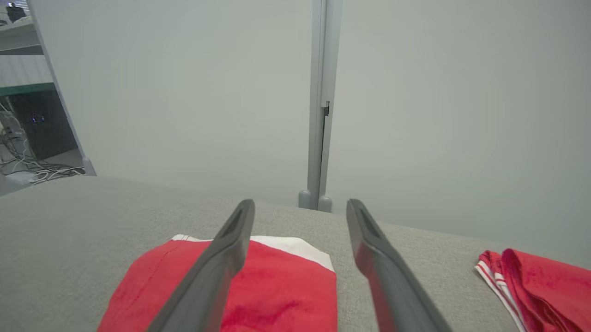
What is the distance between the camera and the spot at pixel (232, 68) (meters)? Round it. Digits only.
0.61
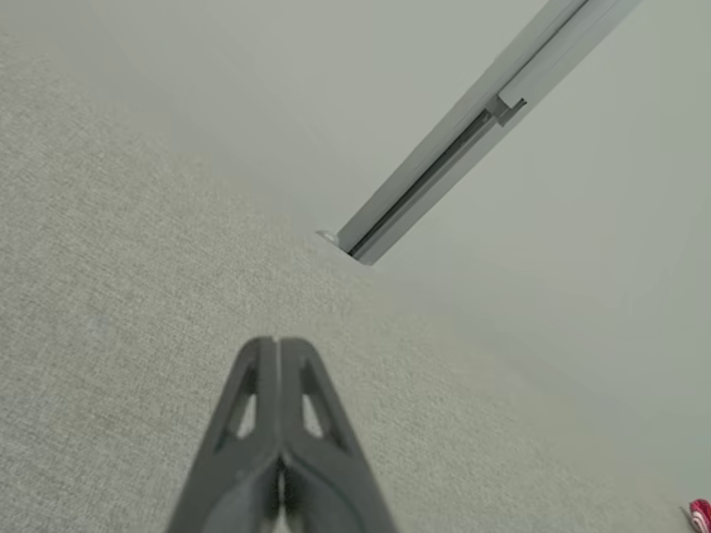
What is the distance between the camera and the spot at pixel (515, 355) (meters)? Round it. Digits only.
0.89
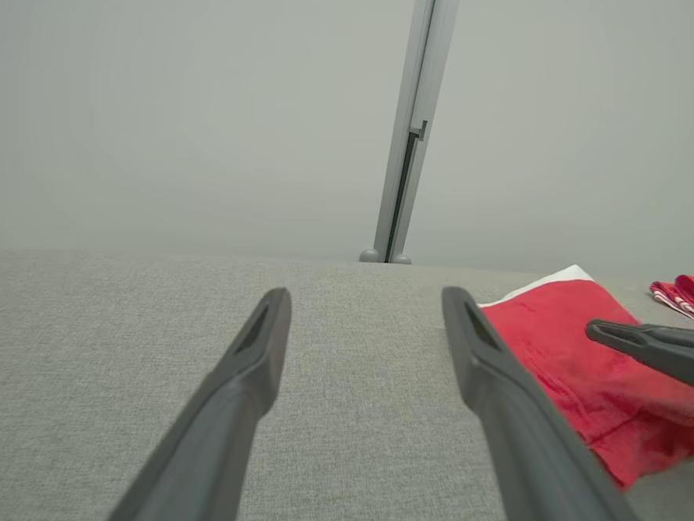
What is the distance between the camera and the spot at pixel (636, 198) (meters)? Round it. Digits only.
0.77
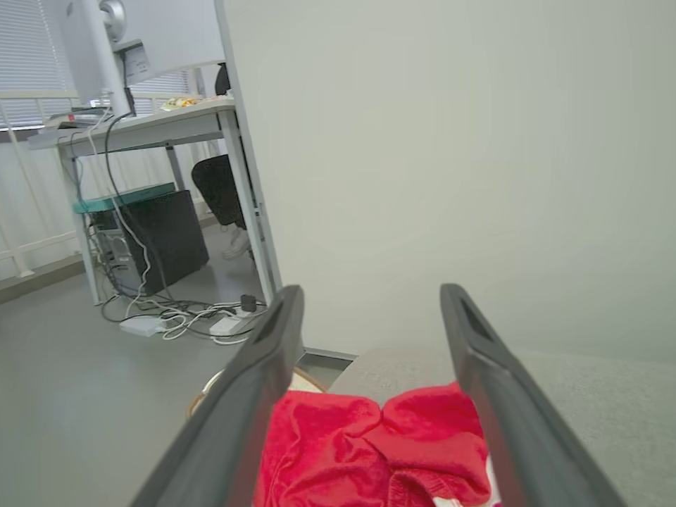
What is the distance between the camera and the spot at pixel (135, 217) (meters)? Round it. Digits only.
1.54
